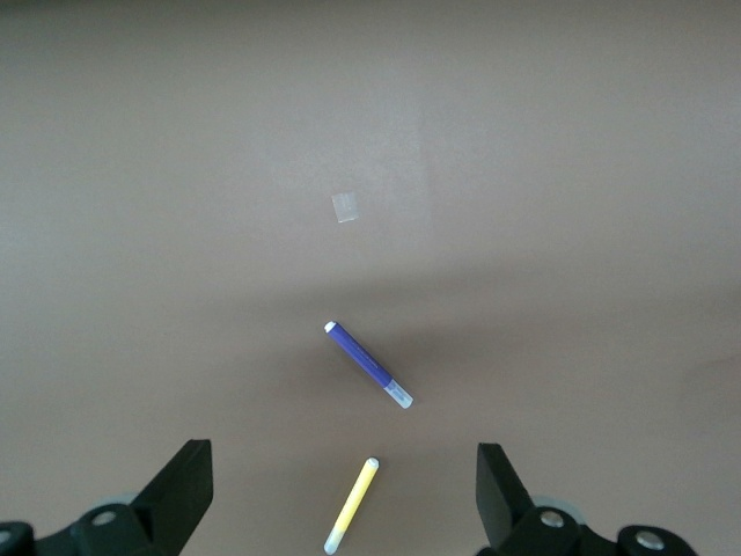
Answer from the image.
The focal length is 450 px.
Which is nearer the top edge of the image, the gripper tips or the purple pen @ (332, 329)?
the purple pen @ (332, 329)
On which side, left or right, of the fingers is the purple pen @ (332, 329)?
left
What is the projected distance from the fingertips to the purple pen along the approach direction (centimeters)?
34.1
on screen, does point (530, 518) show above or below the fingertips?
below
